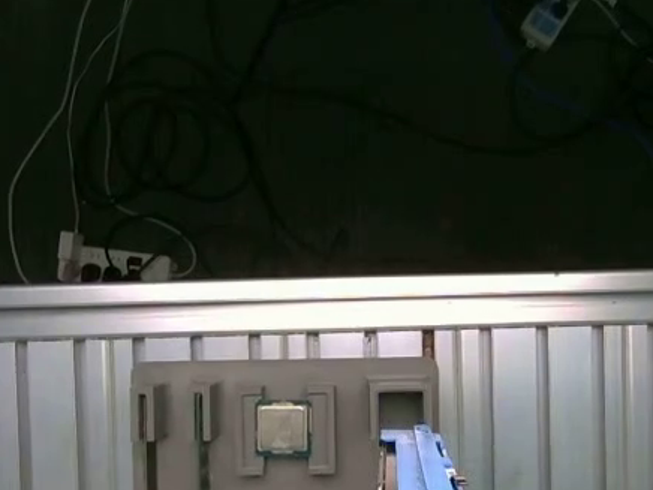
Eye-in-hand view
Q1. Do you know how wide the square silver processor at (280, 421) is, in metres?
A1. 0.034 metres.

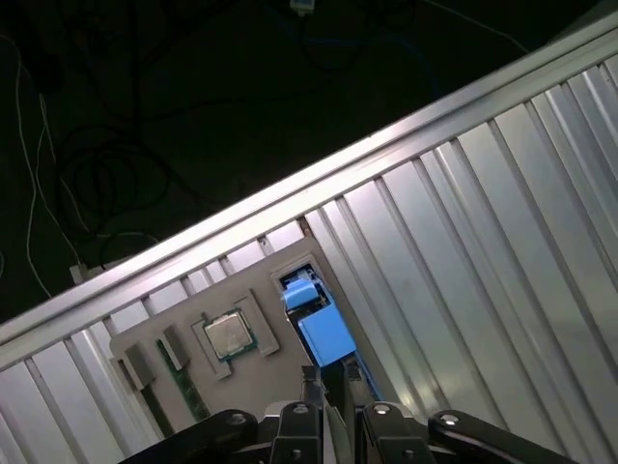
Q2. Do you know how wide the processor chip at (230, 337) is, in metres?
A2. 0.035 metres.

